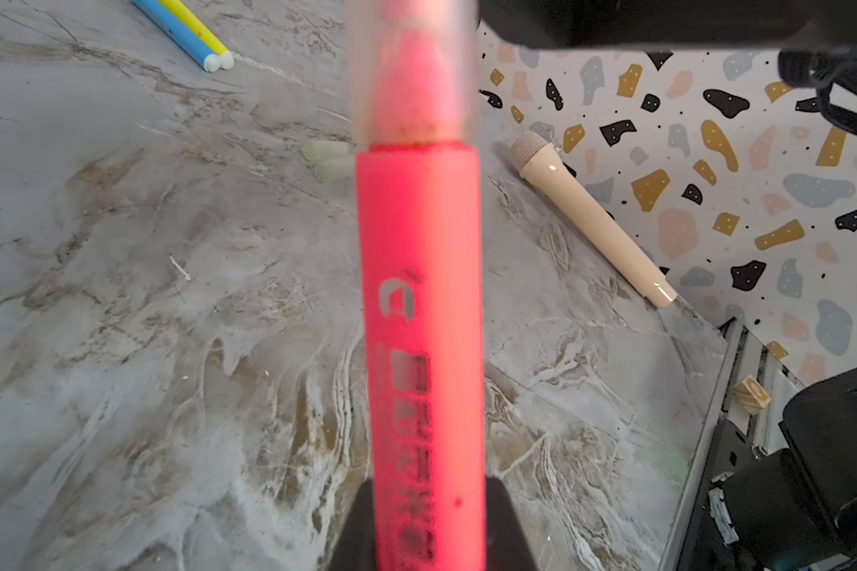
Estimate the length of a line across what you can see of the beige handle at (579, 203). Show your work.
True size ≈ 23.5 cm
Edge pixels: (517, 141), (676, 300)
Size in pixels = sqrt((676 - 517)^2 + (300 - 141)^2) = 225 px
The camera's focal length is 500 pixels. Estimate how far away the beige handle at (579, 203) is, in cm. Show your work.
Distance from the camera = focal length * true size / size in pixels = 500 * 23.5 / 225 = 52.2 cm
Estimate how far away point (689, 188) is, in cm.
63.9
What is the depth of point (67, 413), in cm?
21.6
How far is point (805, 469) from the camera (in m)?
0.316
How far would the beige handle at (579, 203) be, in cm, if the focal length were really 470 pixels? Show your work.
Distance from the camera = focal length * true size / size in pixels = 470 * 23.5 / 225 = 49.1 cm
